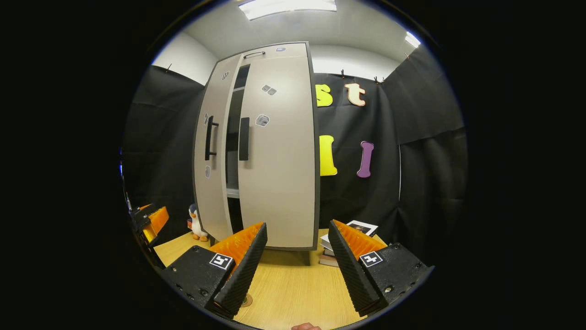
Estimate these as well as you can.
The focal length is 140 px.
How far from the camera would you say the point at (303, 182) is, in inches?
14.2 inches or so.
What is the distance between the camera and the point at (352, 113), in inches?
Maybe 31.7 inches.
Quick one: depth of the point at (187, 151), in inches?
About 30.3 inches.
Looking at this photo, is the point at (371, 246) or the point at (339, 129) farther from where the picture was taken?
The farther one is the point at (339, 129).
